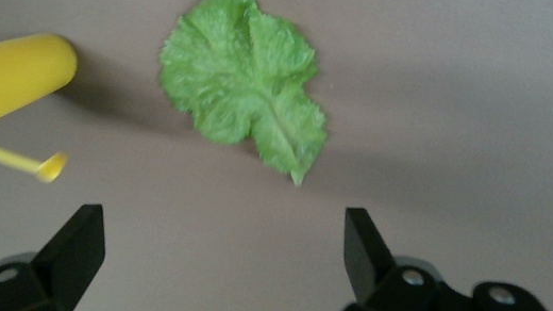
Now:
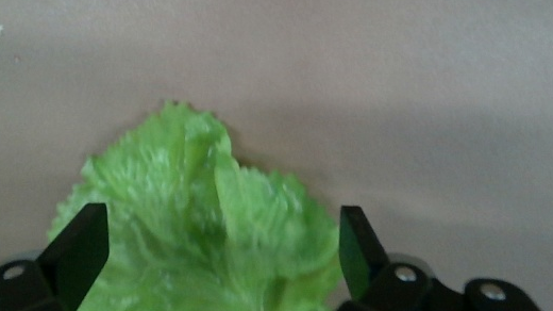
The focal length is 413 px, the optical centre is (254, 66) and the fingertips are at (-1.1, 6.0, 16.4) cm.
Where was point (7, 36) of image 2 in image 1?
out of view
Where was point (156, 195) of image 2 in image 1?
[219, 31]
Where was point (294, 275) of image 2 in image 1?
[287, 72]
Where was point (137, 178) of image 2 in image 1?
[210, 22]
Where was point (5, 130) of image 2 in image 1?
out of view
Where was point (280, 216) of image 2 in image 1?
[281, 40]
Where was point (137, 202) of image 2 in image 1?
[209, 35]
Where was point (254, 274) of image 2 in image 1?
[268, 73]
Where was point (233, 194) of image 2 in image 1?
[258, 29]
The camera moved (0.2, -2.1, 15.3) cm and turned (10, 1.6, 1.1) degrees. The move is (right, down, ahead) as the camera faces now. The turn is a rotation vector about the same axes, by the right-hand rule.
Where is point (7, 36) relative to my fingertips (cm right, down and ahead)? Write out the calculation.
Match in image 1: out of view, so can't triangulate
Depth ≈ 17.2 cm
Right of the camera = (x − centre x) × depth / focal length = (7 − 254) × 17.2 / 413 = -10.3 cm
Down from the camera = (y − centre y) × depth / focal length = (36 − 66) × 17.2 / 413 = -1.2 cm
From the fingertips = (right, down, depth) − fingertips = (-10.3, -1.2, 17.2) − (-1.1, 6.0, 16.4) = (-9.2, -7.2, 0.8) cm
Between the fingers? no
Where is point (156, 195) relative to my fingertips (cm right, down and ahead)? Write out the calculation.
Match in image 1: (219, 31)
Lens distortion: small
Without the rotation = (219, 31) rotated by (-10, -1.6, -1.1) degrees = (207, 104)
Parallax in y = 104 − 195 = -91 px
Pixels from centre = 104 − 66 = 38 px
Depth = (focal length × move down − pixels from centre × move ahead) / parallax = (413 × (-2.1) − 38 × 15.3) / (-91) = (-867.3 − 581.4) / (-91) = -1448.7 / (-91) = 15.9 cm
Right of the camera = (x − centre x) × depth / focal length = (156 − 254) × 15.9 / 413 = -3.8 cm
Down from the camera = (y − centre y) × depth / focal length = (195 − 66) × 15.9 / 413 = 5.0 cm
From the fingertips = (right, down, depth) − fingertips = (-3.8, 5.0, 15.9) − (-1.1, 6.0, 16.4) = (-2.7, -1.0, -0.5) cm
Between the fingers? maybe
